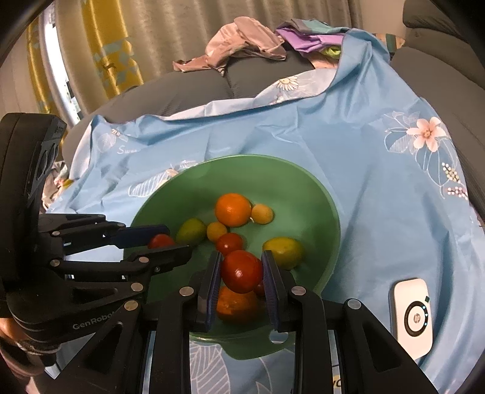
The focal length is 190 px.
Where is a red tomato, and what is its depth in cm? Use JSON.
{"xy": [241, 270], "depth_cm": 10.6}
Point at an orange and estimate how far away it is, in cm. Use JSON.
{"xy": [233, 207], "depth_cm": 23.0}
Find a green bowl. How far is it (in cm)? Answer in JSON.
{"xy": [303, 207], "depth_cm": 19.9}
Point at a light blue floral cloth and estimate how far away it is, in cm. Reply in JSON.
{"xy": [372, 141], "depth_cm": 34.0}
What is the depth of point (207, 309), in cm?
7.2
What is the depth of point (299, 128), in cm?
39.8
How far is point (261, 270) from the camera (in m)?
0.11
